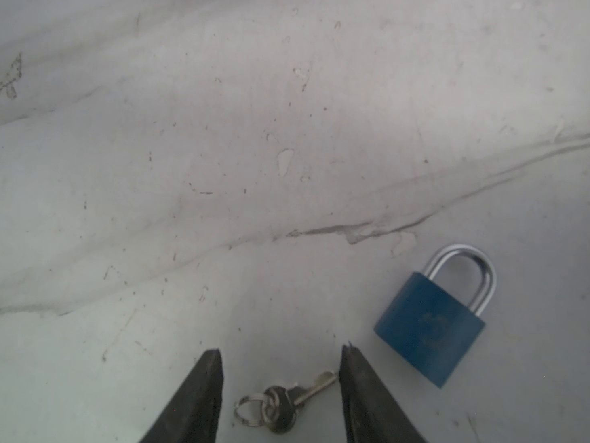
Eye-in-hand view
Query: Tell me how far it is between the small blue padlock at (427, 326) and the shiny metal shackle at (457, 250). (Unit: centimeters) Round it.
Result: Around 3 cm.
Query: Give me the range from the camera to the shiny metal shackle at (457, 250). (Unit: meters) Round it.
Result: Around 0.10 m.
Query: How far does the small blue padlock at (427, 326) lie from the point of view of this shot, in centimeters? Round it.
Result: Around 9 cm.
